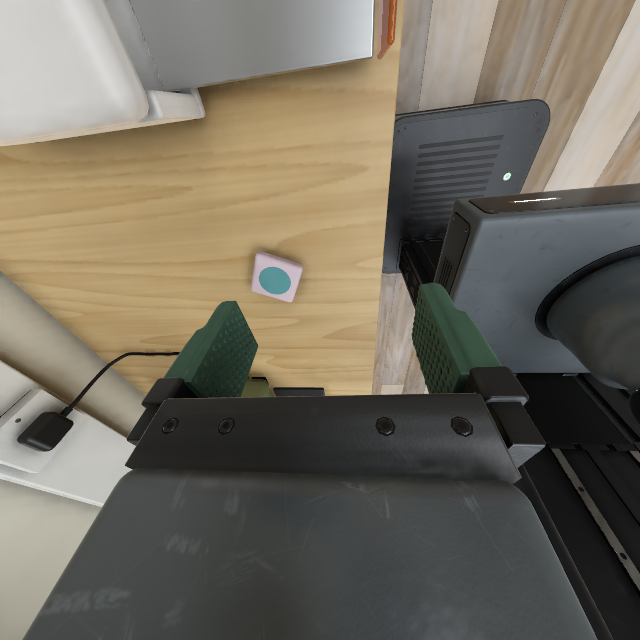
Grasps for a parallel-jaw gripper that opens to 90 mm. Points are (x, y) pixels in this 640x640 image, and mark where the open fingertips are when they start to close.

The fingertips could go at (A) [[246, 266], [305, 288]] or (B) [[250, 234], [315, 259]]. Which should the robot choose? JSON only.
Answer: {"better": "A", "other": "misses"}

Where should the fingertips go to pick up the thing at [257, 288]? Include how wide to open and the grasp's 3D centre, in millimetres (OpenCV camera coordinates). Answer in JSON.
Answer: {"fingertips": [[246, 266], [306, 285]], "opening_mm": 81, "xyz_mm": [-57, -58, 307]}

